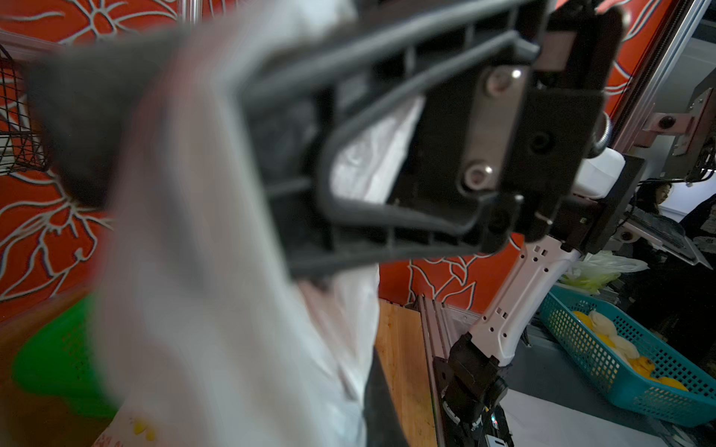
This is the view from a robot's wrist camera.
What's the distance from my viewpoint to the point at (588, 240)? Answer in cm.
About 31.2 centimeters.
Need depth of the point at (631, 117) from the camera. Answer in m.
Roughly 0.519 meters.
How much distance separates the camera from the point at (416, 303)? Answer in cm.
Looks like 74.0 centimeters.
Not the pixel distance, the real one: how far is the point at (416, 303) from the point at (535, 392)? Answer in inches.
Around 12.4 inches, point to point.
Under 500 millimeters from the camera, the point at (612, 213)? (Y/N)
Y
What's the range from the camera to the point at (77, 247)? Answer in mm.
Looks like 488 millimeters.
